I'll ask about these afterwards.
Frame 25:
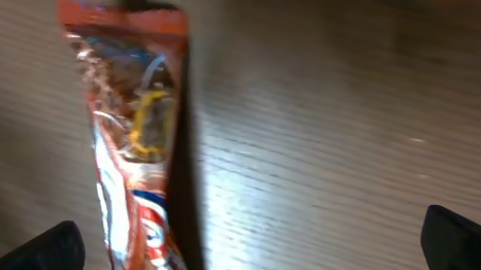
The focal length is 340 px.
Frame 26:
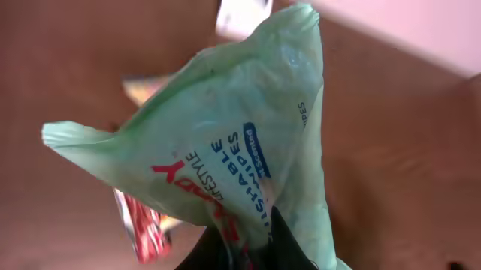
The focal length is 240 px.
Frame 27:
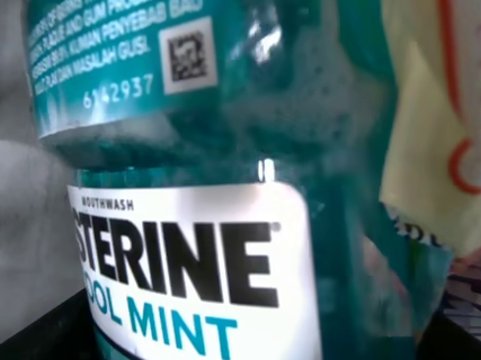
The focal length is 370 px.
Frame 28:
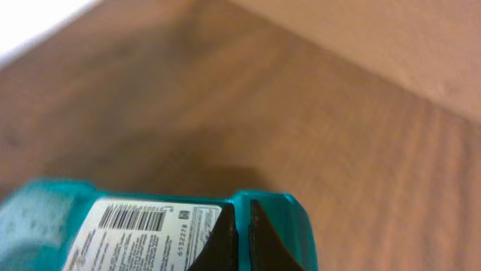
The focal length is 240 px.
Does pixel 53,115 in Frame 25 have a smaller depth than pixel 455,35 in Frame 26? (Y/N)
Y.
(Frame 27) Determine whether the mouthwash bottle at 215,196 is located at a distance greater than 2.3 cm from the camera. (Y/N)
Y.
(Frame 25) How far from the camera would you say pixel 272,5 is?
14.4 cm.
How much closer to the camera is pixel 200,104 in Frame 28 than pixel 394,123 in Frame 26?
39.7 cm.
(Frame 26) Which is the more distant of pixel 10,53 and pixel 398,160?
Pixel 398,160.
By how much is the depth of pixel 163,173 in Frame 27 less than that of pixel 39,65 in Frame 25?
10.9 cm.
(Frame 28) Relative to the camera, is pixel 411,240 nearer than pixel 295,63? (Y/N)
Y.
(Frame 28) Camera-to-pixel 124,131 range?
15.0 cm.
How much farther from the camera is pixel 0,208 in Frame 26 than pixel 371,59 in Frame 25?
13.0 cm.
